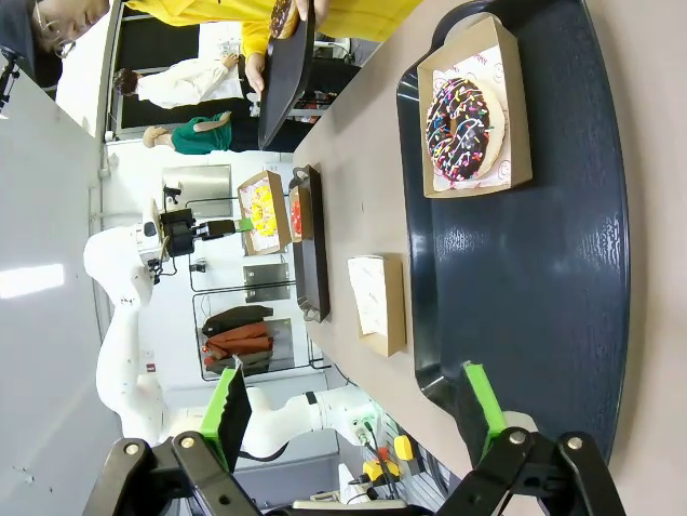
### How do point (129,108) and the purple donut at pixel (459,118) compare, which is closer to the camera?
A: point (129,108)
B: the purple donut at pixel (459,118)
B

### Can you tell how far point (83,470) is from the camera?
A: 340 centimetres
B: 242 centimetres
C: 477 centimetres
B

### Please tell me the depth of point (369,196) as seen from the camera.
A: 352 centimetres
B: 113 centimetres
C: 64 centimetres
D: 200 centimetres
C

